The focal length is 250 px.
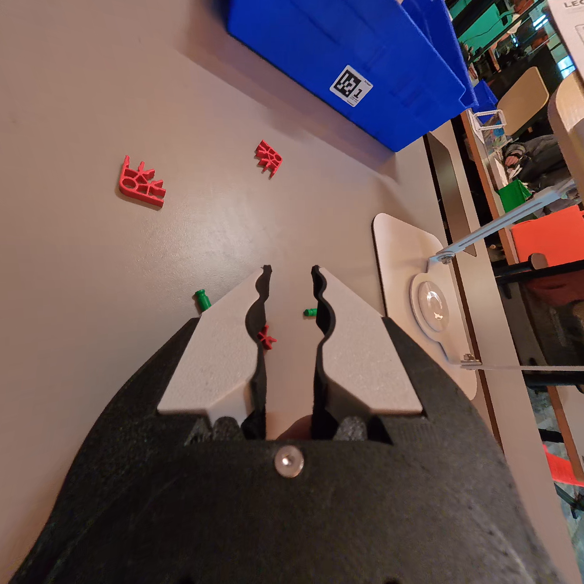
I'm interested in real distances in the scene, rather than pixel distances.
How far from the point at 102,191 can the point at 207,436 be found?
148 millimetres

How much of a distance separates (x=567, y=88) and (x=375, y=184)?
167mm

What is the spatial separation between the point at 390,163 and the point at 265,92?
20.4 cm

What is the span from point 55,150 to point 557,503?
0.703 m

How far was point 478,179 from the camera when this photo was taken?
1.621 m

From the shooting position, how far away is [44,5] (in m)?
0.146

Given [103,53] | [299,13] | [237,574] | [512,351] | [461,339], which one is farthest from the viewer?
[512,351]

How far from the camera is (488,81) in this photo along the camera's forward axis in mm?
2428

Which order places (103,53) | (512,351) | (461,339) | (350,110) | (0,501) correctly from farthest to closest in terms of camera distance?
(512,351) > (461,339) > (350,110) > (103,53) > (0,501)

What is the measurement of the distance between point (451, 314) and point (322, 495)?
13.80 inches

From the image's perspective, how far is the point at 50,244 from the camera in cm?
12.0

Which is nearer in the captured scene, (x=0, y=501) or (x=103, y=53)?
(x=0, y=501)

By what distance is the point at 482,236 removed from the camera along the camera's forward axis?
279 millimetres

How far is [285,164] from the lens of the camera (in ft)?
0.756

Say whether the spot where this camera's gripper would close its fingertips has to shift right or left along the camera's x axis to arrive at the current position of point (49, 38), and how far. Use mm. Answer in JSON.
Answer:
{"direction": "left", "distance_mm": 142}

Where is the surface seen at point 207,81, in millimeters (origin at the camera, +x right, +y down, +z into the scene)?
(-70, -175, 203)

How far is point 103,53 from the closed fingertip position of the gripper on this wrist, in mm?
187

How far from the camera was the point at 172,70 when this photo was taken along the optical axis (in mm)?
186

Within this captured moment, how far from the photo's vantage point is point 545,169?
1.717m

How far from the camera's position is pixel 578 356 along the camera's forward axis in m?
0.923

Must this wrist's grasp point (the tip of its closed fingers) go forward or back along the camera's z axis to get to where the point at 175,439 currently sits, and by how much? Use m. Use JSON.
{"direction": "back", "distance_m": 0.096}

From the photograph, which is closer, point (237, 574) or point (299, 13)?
point (237, 574)

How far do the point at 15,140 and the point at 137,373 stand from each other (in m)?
0.146

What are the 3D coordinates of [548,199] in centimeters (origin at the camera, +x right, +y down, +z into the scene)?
(22.5, -8.2, 21.5)

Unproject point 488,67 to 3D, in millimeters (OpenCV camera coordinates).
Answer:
(2708, -3095, 3385)

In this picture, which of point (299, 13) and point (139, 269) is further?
point (299, 13)

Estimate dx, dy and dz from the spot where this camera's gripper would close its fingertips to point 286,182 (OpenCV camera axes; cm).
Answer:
(-0.6, -8.5, 7.1)
